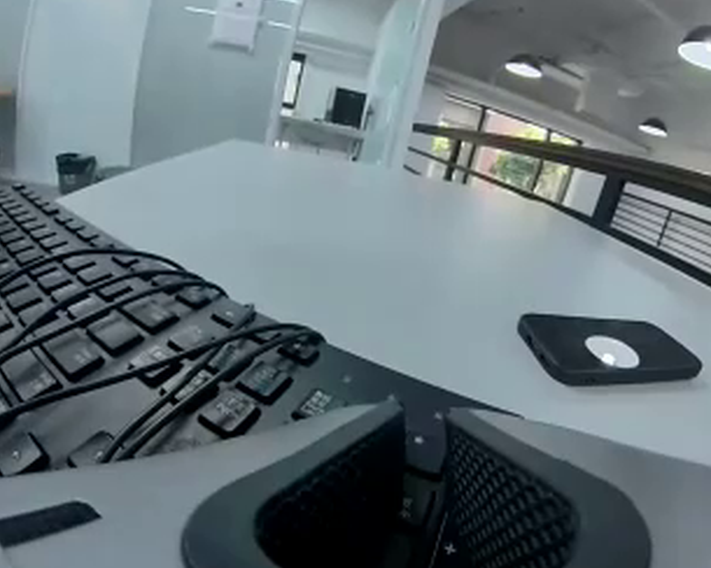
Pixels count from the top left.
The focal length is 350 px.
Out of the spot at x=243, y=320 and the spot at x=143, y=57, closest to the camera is the spot at x=243, y=320.
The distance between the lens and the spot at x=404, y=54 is 2.38 meters.
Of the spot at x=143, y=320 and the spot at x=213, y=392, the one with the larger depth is the spot at x=143, y=320.
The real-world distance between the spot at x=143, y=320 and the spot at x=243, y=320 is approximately 0.05 meters.
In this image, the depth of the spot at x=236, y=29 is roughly 2.10 meters.
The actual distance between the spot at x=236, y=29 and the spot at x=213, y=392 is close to 2.79 meters.
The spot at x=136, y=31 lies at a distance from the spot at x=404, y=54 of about 2.03 meters.
